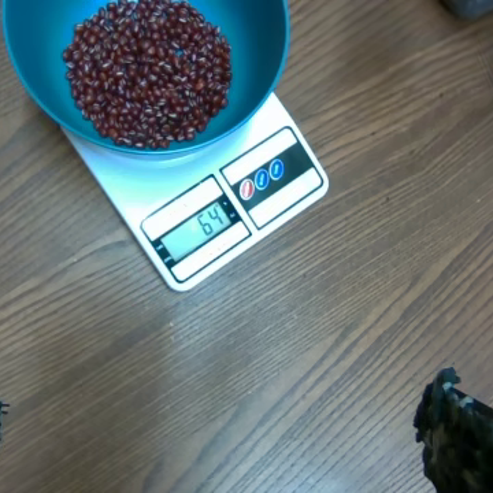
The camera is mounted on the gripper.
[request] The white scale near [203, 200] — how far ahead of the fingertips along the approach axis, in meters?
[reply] 0.245 meters
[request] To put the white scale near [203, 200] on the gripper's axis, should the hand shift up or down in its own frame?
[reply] Down
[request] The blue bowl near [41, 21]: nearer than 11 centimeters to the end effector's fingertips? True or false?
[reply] False
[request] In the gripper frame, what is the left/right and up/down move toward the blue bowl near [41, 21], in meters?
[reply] Left by 0.111 meters / up by 0.078 meters
